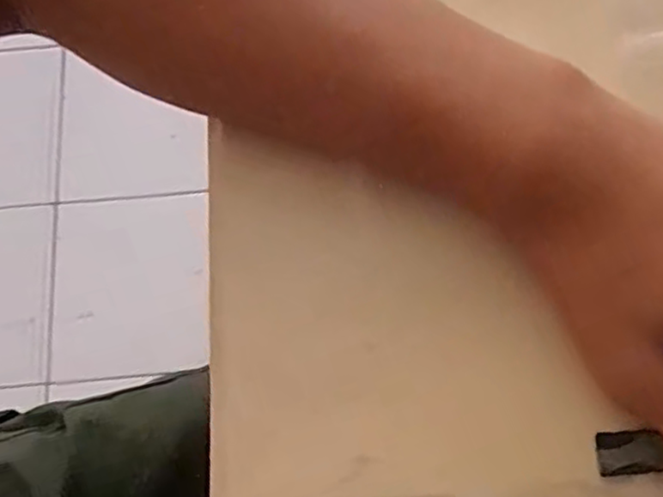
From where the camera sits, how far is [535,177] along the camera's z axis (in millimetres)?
205

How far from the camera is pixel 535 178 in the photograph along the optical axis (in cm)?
20.6

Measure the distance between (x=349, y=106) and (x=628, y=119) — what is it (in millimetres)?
93

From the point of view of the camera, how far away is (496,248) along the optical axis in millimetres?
215

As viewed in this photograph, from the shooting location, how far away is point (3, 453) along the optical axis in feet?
1.642

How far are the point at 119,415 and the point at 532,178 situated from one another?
0.393 meters

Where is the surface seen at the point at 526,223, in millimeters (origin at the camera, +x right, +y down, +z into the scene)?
(62, -8, 209)

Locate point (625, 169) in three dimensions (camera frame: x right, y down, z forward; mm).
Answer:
(88, -24, 195)

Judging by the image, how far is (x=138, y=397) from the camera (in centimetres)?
50.5

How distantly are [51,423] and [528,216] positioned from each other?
42.7 cm

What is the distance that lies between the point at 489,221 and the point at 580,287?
0.036 meters

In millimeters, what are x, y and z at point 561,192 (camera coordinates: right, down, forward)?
(71, -17, 202)

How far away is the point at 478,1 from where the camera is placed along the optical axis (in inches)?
10.62

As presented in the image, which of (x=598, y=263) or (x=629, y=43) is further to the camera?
(x=629, y=43)

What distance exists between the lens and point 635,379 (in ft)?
0.658

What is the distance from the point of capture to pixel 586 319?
0.204 metres

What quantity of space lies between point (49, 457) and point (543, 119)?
0.433 metres

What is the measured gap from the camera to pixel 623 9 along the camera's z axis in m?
0.260
